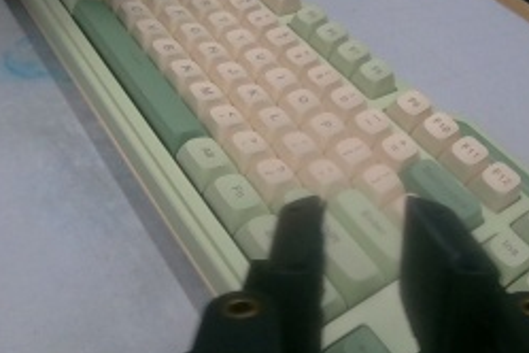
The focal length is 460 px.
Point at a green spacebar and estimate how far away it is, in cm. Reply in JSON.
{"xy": [175, 124], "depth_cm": 19.2}
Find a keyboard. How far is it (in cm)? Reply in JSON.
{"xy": [256, 111], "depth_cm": 21.0}
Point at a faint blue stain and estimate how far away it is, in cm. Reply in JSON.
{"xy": [24, 66], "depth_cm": 23.7}
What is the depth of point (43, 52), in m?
0.25
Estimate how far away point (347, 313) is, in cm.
15.9
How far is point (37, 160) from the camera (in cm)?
20.0
